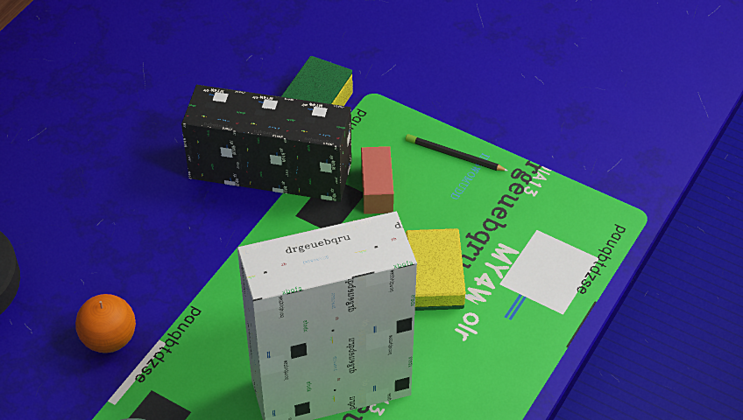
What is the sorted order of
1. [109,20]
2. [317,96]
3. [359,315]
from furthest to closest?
[109,20] > [317,96] > [359,315]

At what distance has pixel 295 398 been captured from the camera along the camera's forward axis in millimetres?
1469

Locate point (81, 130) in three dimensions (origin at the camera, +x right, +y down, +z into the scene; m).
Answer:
(-0.343, -0.094, 1.760)

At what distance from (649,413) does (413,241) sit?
32.18 inches

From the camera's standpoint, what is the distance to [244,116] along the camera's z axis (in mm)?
1645

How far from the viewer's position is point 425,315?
1.59 metres

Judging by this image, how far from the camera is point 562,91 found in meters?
1.80

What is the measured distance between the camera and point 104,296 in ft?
5.06

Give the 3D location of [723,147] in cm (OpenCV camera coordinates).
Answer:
(62.2, -11.1, 263.1)

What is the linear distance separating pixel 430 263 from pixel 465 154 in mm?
182

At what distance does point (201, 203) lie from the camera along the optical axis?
5.544 feet

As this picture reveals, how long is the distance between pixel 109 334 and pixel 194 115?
272mm

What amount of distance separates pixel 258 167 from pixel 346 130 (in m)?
0.11

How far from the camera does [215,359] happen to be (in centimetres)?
155.5

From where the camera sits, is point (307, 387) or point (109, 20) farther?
point (109, 20)

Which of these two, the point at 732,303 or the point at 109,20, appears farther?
the point at 732,303

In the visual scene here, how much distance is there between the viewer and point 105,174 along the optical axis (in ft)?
5.63
